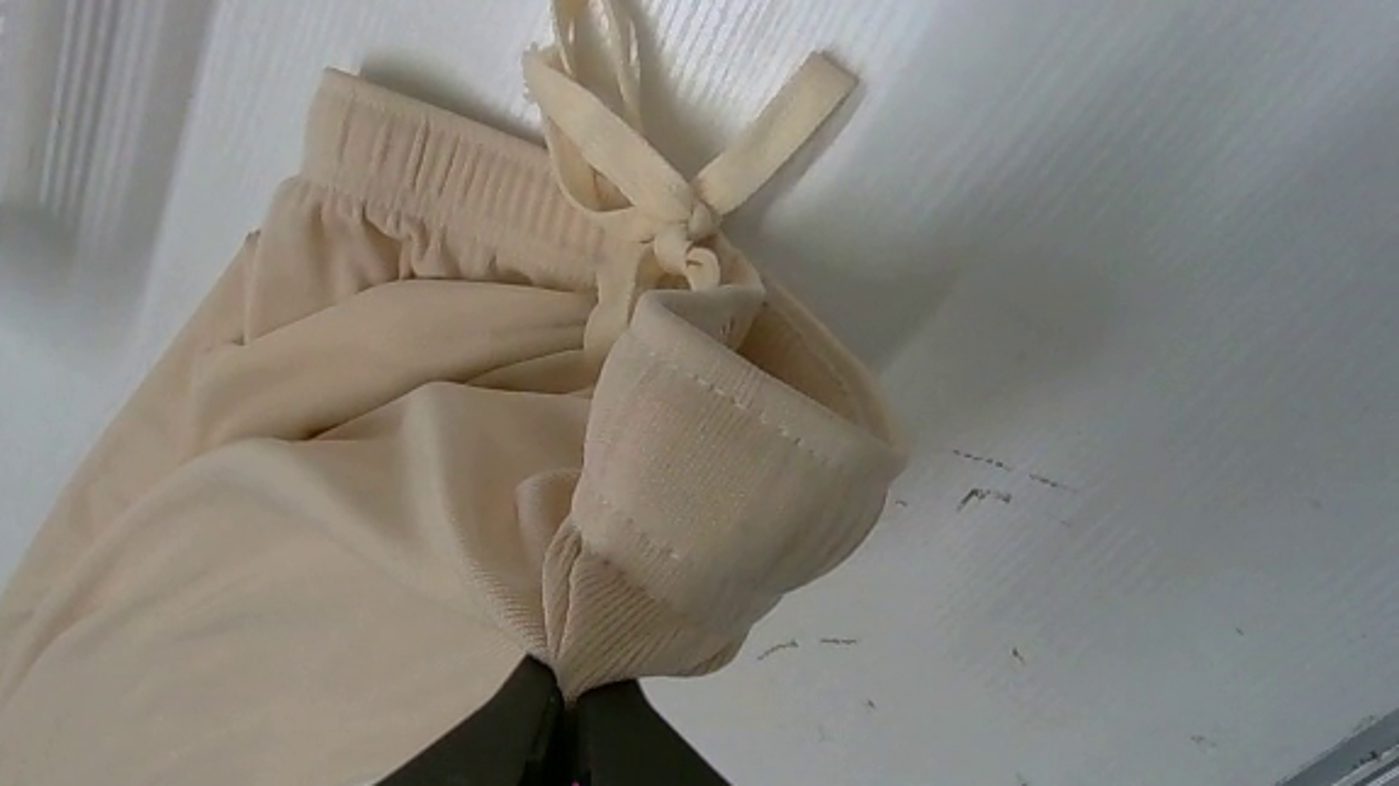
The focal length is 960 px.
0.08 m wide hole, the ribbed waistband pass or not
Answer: Yes
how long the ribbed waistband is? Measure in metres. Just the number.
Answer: 0.10
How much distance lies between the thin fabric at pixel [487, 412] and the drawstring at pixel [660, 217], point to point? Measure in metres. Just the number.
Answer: 0.07
